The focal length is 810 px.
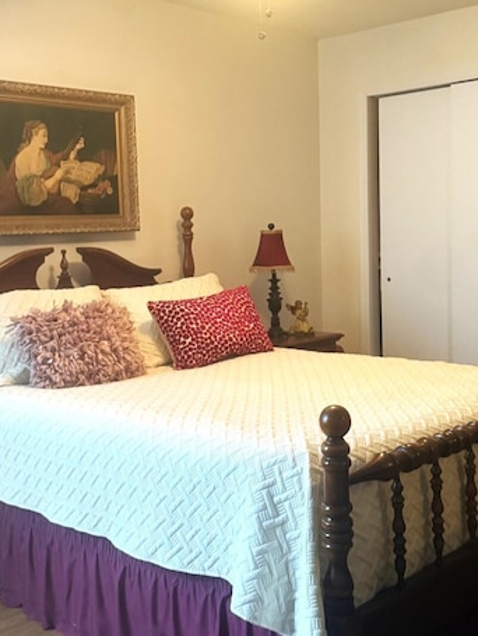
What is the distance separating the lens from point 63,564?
8.94ft

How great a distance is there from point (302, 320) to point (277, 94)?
145 cm

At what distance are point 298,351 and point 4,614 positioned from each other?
5.61 ft

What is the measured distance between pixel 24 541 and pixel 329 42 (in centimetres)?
371

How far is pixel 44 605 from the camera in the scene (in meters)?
2.81

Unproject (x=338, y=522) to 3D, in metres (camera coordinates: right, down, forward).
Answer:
(0.24, 0.49, 1.95)

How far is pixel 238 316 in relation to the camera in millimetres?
3797

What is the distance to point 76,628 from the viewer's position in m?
2.68

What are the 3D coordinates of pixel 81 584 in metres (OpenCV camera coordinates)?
(-0.50, 0.86, 2.66)

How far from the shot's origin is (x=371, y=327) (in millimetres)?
5206

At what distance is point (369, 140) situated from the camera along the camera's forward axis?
510 cm

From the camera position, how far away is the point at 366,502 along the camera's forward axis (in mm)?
2091

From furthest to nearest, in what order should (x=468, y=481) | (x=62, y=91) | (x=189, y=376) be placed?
(x=62, y=91)
(x=189, y=376)
(x=468, y=481)

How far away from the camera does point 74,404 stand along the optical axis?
276 centimetres

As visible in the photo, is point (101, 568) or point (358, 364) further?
point (358, 364)

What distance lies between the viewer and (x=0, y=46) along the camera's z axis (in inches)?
146

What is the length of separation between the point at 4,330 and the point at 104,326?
385 millimetres

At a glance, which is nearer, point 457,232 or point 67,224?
point 67,224

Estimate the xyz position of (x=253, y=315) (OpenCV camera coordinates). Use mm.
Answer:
(72, -15, 3908)

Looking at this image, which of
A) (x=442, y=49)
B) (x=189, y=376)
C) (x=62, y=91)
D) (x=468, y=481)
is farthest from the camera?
(x=442, y=49)

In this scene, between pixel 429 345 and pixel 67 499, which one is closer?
pixel 67 499

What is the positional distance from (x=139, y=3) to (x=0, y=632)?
308 centimetres

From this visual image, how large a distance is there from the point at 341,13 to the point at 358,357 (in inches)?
84.1
